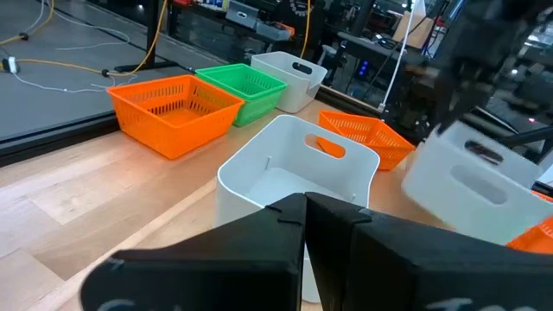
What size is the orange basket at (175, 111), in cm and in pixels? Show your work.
True size: about 17.1 cm
Opposite edges: (120, 127), (240, 105)
Size in pixels = sqrt((240 - 120)^2 + (127 - 105)^2) = 122 px
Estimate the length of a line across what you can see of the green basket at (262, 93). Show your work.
True size: about 12.3 cm
Opposite edges: (230, 64), (267, 113)
Size in pixels = sqrt((267 - 230)^2 + (113 - 64)^2) = 61 px
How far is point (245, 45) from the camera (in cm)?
325.4
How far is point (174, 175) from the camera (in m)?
0.343
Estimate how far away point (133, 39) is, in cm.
320.0
